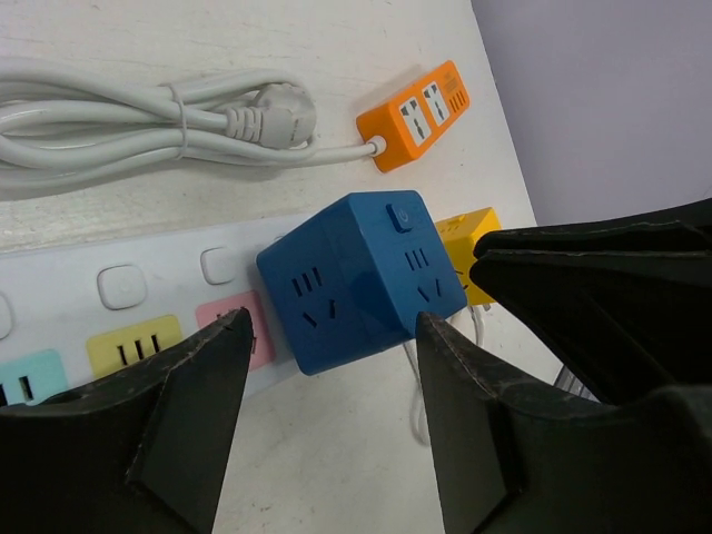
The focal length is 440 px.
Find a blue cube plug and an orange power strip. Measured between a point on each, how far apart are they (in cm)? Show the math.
Blue cube plug: pixel (352, 277), depth: about 16.3 cm
Orange power strip: pixel (412, 121), depth: about 33.9 cm
Gap in the image plane: about 12.8 cm
Depth gap = 33.9 - 16.3 = 17.6 cm
Straight-line distance = sqrt(gap in the image plane^2 + depth gap^2) = sqrt(12.8^2 + 17.6^2) = 21.8 cm
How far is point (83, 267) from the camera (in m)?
0.149
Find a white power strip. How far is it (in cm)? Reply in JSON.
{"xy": [78, 305], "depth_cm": 14.5}
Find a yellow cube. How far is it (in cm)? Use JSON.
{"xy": [461, 230], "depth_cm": 33.7}
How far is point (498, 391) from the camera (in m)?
0.080
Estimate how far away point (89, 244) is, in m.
0.153
